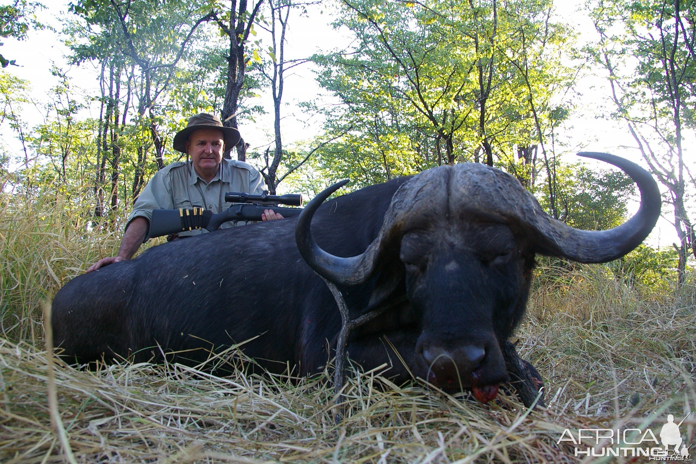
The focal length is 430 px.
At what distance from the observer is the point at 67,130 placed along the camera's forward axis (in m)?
12.6

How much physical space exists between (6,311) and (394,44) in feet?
31.1

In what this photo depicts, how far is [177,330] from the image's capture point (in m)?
3.37

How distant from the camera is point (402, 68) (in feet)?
37.0

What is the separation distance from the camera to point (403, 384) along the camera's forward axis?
2.39 m

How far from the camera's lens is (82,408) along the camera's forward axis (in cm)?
172

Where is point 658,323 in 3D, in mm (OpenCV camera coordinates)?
(3201, 941, 4457)

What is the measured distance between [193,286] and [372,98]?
36.7ft

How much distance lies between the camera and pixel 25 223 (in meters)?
4.44

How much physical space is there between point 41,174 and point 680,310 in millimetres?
9251

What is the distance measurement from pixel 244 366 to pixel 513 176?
2.23 meters

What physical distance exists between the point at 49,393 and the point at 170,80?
1162 centimetres

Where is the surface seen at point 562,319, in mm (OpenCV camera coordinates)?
(2649, 1079, 5328)

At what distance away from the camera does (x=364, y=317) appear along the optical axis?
8.13 feet

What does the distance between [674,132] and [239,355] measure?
57.8ft

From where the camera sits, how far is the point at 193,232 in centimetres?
550

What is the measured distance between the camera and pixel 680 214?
9.65 m

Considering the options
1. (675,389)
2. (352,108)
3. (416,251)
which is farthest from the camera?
(352,108)

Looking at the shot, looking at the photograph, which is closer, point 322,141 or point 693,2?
point 693,2

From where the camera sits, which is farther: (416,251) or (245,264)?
(245,264)

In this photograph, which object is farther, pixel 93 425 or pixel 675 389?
pixel 675 389

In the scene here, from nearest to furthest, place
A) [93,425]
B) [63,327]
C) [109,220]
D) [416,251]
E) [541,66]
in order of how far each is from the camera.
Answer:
[93,425], [416,251], [63,327], [109,220], [541,66]

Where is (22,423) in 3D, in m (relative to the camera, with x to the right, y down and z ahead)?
(-1.16, 0.68, 1.54)
